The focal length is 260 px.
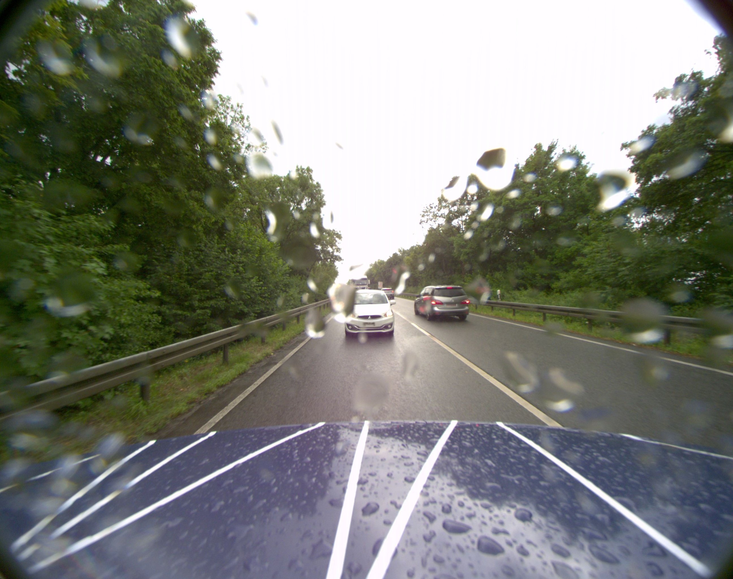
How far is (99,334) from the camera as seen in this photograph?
3879 millimetres

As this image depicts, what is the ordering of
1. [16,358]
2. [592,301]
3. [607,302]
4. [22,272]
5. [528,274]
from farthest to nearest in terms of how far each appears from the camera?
1. [528,274]
2. [592,301]
3. [607,302]
4. [22,272]
5. [16,358]

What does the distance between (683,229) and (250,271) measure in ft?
54.1

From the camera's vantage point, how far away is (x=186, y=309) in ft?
22.9

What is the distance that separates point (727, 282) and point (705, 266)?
0.65 m

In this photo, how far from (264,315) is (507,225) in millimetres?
15555

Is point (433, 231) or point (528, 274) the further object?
point (433, 231)

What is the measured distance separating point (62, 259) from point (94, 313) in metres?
0.98

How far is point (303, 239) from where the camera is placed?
2057 cm

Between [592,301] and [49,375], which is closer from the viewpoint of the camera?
[49,375]

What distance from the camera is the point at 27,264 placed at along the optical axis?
3.34 meters

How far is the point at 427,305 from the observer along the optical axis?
38.3 feet

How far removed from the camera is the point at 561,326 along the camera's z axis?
370 inches

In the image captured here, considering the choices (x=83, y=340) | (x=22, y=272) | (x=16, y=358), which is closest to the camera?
(x=16, y=358)

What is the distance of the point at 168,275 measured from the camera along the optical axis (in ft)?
23.5

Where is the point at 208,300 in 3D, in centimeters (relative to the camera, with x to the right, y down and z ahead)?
(-465, 24, 750)

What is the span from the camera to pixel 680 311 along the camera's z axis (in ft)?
25.6

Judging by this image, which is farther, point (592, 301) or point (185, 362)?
point (592, 301)

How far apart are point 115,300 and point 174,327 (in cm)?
324

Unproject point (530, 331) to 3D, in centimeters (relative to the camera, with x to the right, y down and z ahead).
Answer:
(567, 135, 899)

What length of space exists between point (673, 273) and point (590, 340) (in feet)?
11.9

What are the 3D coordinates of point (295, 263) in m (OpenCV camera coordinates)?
(-8.75, -3.51, 30.91)

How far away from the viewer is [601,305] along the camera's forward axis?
10381mm
